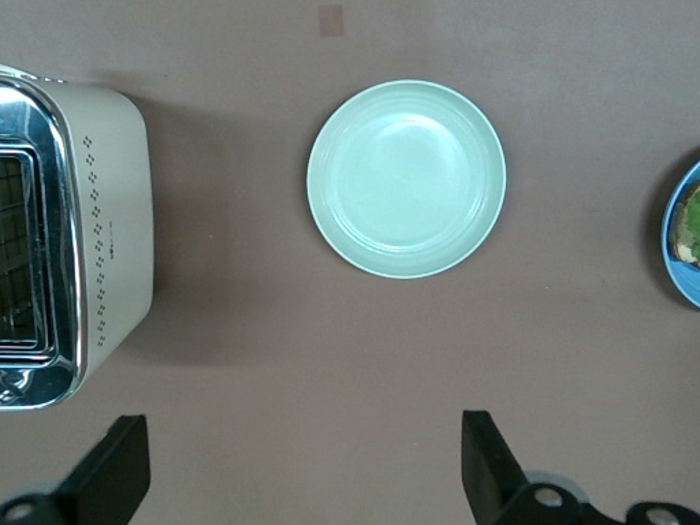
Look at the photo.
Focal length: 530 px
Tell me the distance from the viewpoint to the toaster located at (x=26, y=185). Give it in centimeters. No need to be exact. 36 centimeters
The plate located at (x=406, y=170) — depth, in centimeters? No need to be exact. 54 centimeters
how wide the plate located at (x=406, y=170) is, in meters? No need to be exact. 0.20 meters
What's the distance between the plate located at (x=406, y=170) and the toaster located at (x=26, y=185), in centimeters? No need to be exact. 34 centimeters
